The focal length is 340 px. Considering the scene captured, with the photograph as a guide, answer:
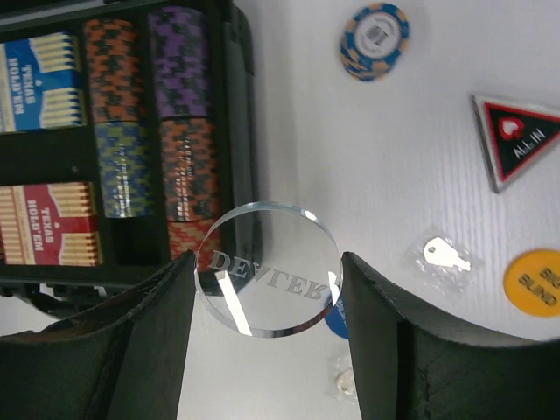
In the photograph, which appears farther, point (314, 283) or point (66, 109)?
point (66, 109)

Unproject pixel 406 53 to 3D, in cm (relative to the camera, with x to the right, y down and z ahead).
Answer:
(9.0, -11.3, 24.0)

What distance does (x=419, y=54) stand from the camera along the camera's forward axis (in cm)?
23.8

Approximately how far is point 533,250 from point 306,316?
0.617 feet

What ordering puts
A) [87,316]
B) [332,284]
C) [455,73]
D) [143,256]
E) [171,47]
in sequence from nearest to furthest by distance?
[87,316] → [332,284] → [171,47] → [455,73] → [143,256]

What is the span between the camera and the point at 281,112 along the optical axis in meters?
0.27

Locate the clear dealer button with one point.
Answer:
(267, 271)

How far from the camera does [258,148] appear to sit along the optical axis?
10.93 inches

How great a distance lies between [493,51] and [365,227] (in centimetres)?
14.8

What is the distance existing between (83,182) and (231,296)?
173 mm

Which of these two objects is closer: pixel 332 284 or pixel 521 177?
pixel 332 284

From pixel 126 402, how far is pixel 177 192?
16.6 centimetres

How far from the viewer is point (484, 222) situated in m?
0.24

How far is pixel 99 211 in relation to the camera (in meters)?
0.26

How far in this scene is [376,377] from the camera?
0.10 meters

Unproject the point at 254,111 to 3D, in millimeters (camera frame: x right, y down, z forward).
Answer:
(-20, -81, 273)

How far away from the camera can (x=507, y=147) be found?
231 millimetres

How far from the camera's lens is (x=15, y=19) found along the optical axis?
0.26m
